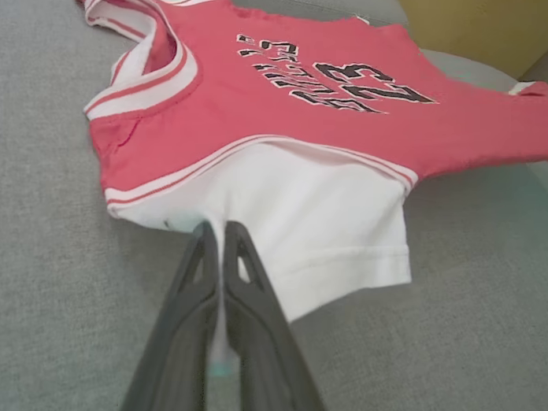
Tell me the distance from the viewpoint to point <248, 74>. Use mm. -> It's roughly 299 millimetres from the lens.
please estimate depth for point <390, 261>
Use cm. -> 16.2 centimetres from the camera.
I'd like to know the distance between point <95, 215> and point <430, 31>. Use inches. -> They're about 32.2 inches apart.
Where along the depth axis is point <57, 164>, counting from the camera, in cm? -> Roughly 19.3 centimetres.
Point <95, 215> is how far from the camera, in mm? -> I'd estimate 187 millimetres.
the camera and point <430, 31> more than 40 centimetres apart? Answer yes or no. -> yes
